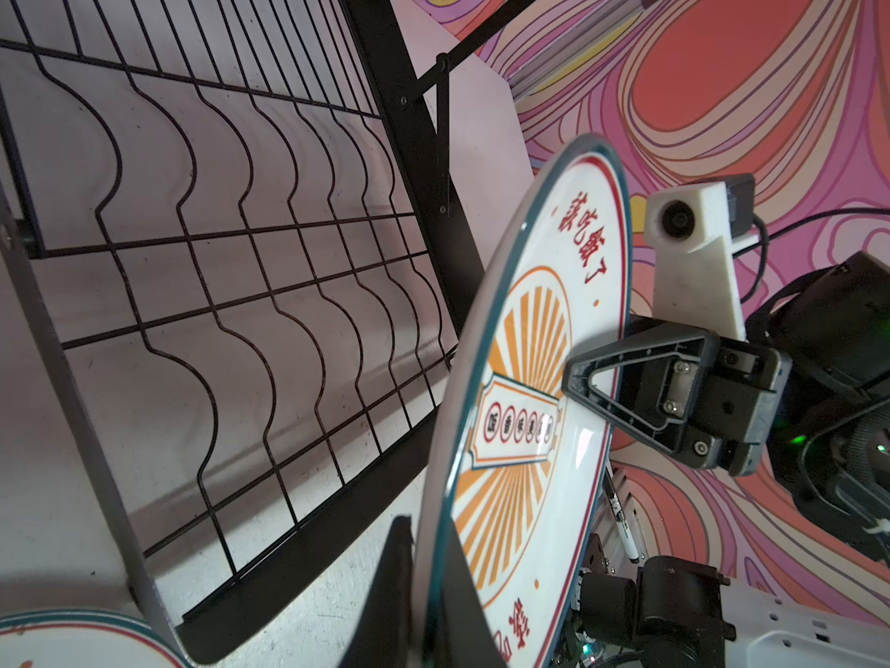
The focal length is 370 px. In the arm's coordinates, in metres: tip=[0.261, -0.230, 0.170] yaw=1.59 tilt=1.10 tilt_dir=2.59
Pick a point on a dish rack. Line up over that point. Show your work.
Dish rack: pixel (242, 260)
Spot straight below the gripper: (204, 520)
Gap right in the image ~ -0.012 m, ignoring height (the point only appears right of the landing spot because of the viewpoint)
Gap up in the image ~ 0.124 m
Image right, in the arm's axes = (cos(yaw), sin(yaw)) = (cos(1.59), sin(1.59)) = (-0.019, 1.000)
Image up, in the arm's axes = (-sin(yaw), cos(yaw)) = (-1.000, -0.019)
Move = gap right * image right + gap up * image up = -0.012 * (-0.019, 1.000) + 0.124 * (-1.000, -0.019) = (-0.124, -0.014) m
Target = tip + move = (0.261, -0.230) + (-0.124, -0.014) = (0.137, -0.244) m
Distance to move = sqrt((-0.124)**2 + (-0.014)**2) = 0.125 m
Already lined up (within 0.02 m)? 0.125 >= 0.02, so no
